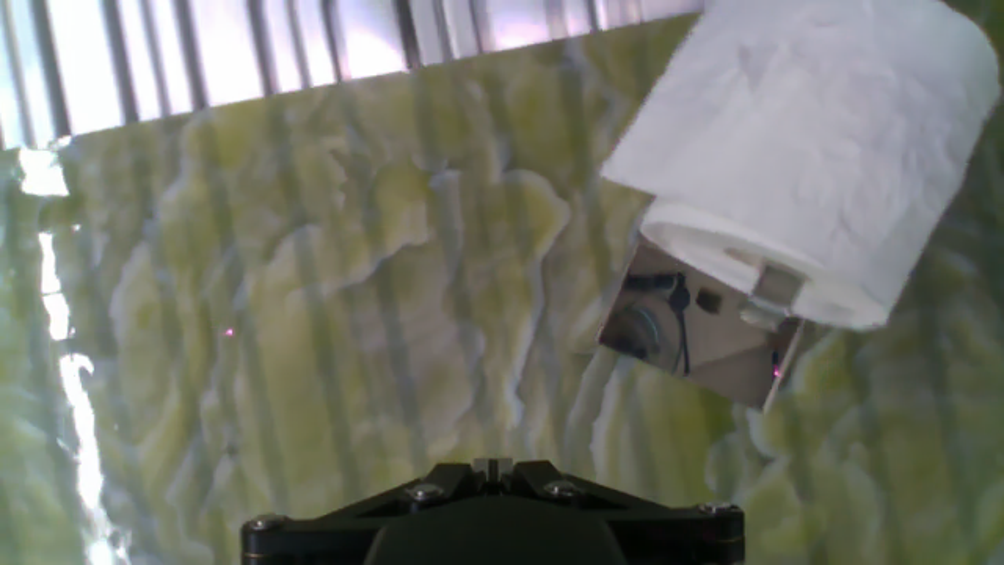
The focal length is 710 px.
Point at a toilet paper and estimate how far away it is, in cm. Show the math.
Pixel: (796, 143)
Opposite edges: (675, 56), (947, 206)
Span in pixels = sqrt((947 - 675)**2 + (206 - 56)**2) = 311 px
True span ~ 12.6 cm
Depth = focal length * true span / span in pixels = 710 * 12.6 / 311 = 28.8 cm
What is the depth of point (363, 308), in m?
0.39
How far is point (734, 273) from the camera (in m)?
0.34
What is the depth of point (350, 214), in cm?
38.9
